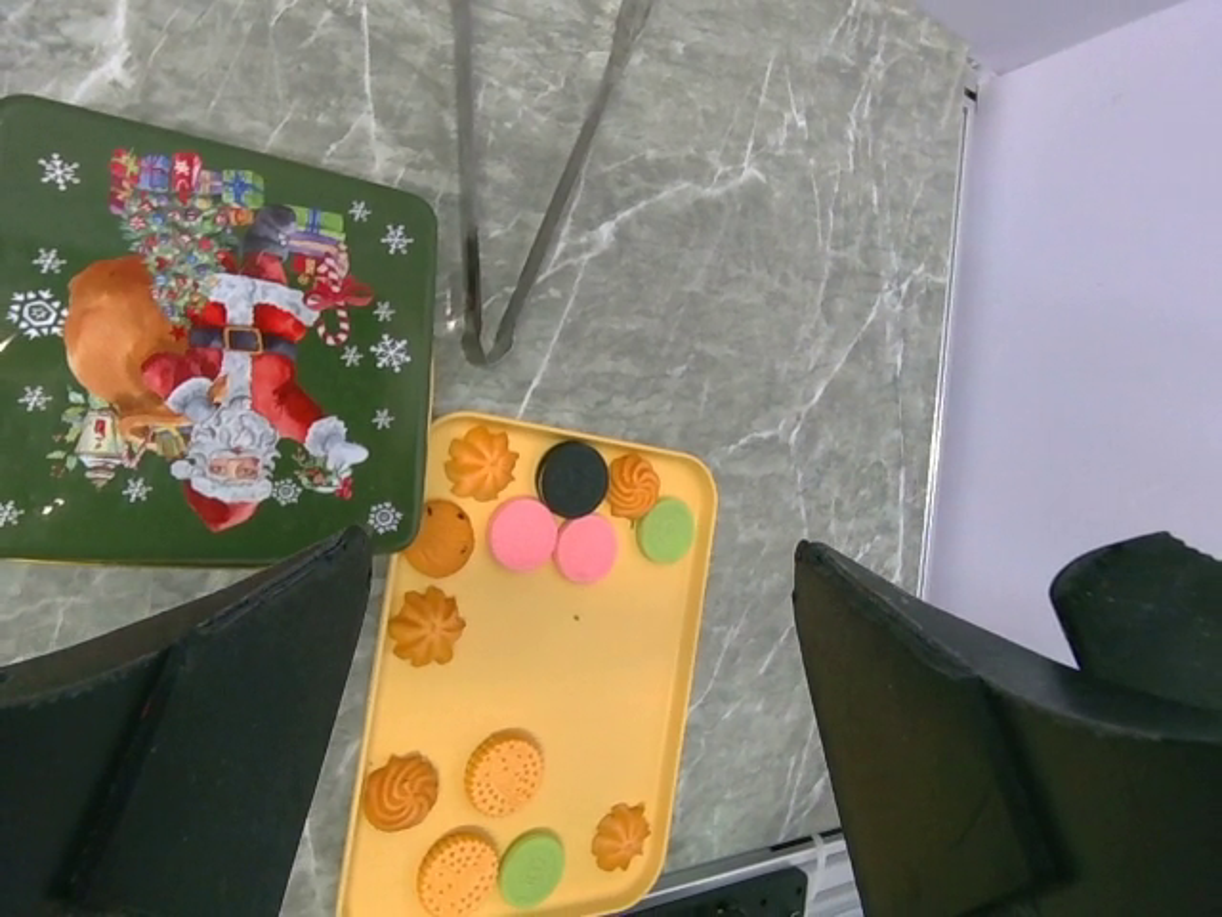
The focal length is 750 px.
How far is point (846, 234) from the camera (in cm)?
60.2
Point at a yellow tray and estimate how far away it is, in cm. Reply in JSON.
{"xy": [573, 688], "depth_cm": 47.6}
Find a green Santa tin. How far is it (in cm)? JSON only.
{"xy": [212, 325], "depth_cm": 30.1}
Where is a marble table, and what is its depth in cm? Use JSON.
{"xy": [766, 249], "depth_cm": 55.3}
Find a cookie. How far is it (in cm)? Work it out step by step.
Position in the image: (505, 772)
Edge pixels: (504, 730), (504, 816)
Apparent size = 816 - 730 = 86 px
Physical size: about 5.2 cm
Distance from the camera = focal length * physical size / apparent size = 750 * 5.2 / 86 = 45.3 cm
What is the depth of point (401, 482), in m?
0.35
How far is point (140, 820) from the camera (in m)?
0.08
